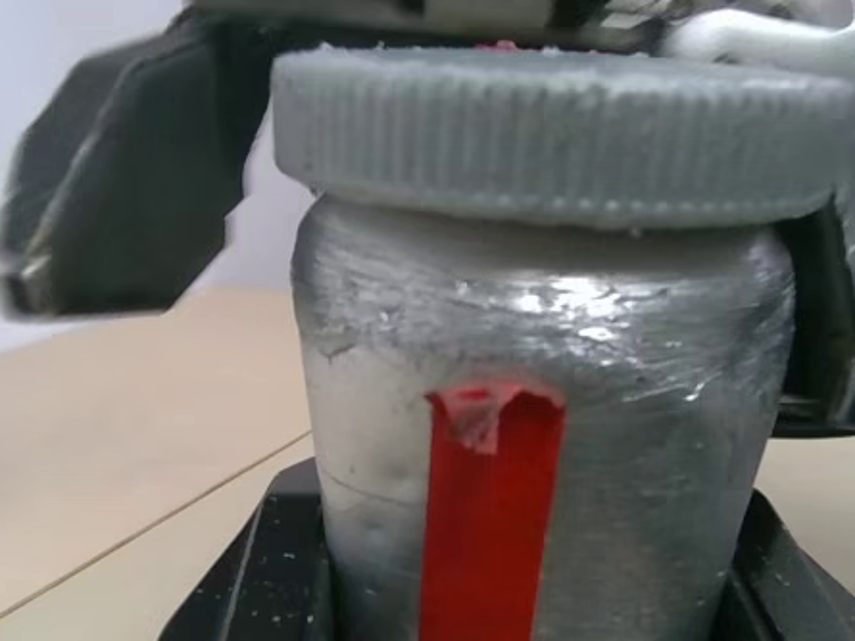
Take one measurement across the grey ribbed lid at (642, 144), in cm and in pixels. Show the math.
Real span ≈ 4.6 cm
Endpoints: (273, 123), (850, 156)
Span in the image = √((850 - 273)² + (156 - 123)²) = 578 px
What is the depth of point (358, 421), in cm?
6.2
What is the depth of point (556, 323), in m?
0.055
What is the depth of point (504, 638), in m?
0.063
